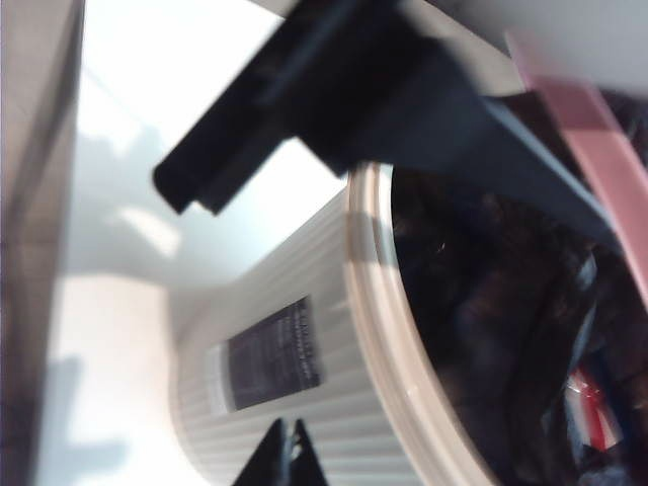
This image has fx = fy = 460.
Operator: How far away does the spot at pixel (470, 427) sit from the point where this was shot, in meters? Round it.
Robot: 0.17 m
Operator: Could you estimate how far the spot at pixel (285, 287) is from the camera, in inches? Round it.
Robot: 10 in
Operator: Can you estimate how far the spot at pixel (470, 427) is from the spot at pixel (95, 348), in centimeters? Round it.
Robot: 28 cm
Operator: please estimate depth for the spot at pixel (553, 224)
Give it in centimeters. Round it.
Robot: 17 cm
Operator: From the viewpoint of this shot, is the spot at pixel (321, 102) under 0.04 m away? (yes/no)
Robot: No
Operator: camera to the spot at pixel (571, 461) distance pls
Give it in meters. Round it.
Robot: 0.14 m
